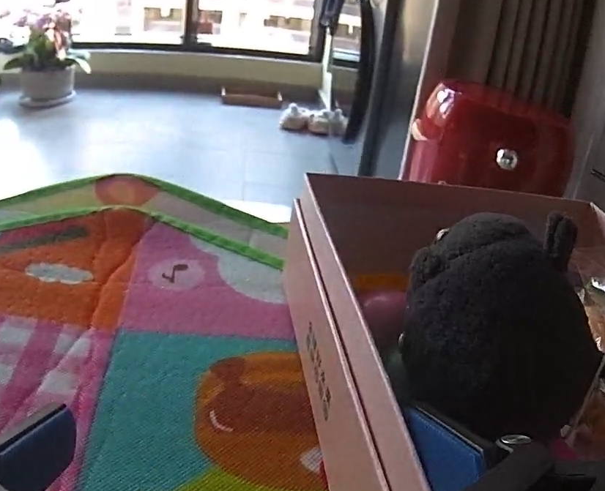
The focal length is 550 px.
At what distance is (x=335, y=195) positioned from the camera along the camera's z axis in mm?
288

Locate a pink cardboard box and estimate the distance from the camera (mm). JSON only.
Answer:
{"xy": [335, 356], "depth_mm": 197}

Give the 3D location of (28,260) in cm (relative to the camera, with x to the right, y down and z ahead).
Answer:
(-16.0, 0.8, 29.4)

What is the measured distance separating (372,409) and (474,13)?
3.278 ft

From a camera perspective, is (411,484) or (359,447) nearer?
(411,484)

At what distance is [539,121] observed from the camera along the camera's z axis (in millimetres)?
760

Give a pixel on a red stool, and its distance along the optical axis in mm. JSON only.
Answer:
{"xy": [488, 137], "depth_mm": 759}

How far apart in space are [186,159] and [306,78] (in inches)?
41.02

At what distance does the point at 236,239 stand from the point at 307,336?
0.124 m

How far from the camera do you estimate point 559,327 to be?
17.1cm

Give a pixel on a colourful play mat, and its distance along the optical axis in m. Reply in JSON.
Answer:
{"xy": [159, 364], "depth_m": 0.243}

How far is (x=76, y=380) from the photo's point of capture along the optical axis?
0.223 metres

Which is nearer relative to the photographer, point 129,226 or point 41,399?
point 41,399

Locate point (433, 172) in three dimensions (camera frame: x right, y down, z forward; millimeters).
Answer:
(207, -115, 839)

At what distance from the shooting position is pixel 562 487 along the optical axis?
8.2 centimetres

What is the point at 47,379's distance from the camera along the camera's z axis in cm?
21.9

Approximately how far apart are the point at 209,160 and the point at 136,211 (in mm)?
1624

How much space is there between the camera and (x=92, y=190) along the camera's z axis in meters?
0.380

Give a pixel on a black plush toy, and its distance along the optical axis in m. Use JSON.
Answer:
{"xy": [488, 320], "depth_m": 0.172}

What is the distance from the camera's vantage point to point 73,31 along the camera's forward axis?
2594 mm

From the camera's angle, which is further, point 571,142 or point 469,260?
point 571,142
